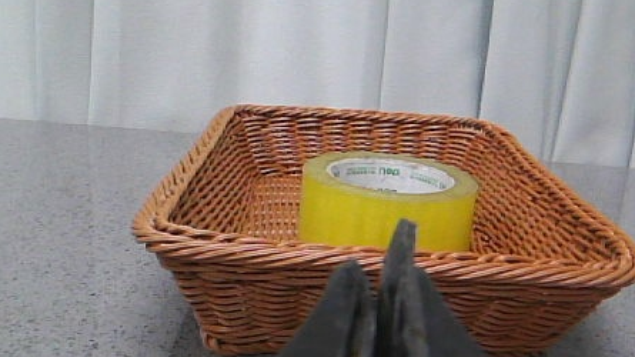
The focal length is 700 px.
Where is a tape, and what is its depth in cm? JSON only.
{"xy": [388, 197], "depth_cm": 39.1}
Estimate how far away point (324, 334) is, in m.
0.090
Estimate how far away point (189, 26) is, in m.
0.755
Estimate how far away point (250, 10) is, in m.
0.756
